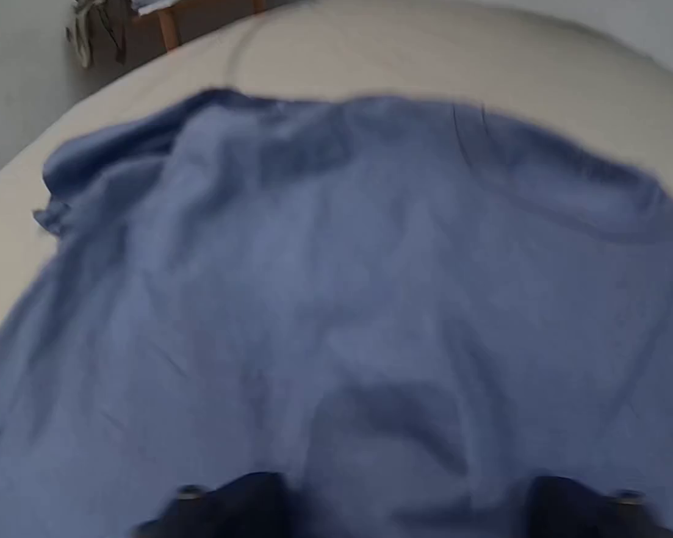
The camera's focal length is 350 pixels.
1. Give me the range from the camera to the spot at pixel (553, 69). Use a full sentence.
The camera is separated from the spot at pixel (553, 69) by 36.6 cm.
2. From the camera's viewpoint, is the spot at pixel (575, 161) closer in than the spot at pixel (140, 112)? True or false?
True.
3. Work out how far the spot at pixel (581, 168) is from the camera's viewpoint. Use a full sentence.
From the lens, the spot at pixel (581, 168) is about 15.4 cm away.
4. What's the distance to the spot at pixel (221, 366) from the camera position? Use a full sentence.
The image puts the spot at pixel (221, 366) at a depth of 13.0 cm.
5. What is the distance between the spot at pixel (221, 366) and the spot at pixel (553, 69), measured point to point? Use a full sentence.
Measured in 3D, the distance from the spot at pixel (221, 366) to the spot at pixel (553, 69) is 51.4 cm.
6. The spot at pixel (548, 104) or the spot at pixel (295, 64), which one's closer? Use a full sentence.
Looking at the spot at pixel (295, 64) and the spot at pixel (548, 104), the camera sits closer to the spot at pixel (548, 104).
7. What is the Euclidean distance between the spot at pixel (548, 104) and the spot at pixel (581, 168)? Use a full sentence.
The spot at pixel (548, 104) and the spot at pixel (581, 168) are 16.9 cm apart.
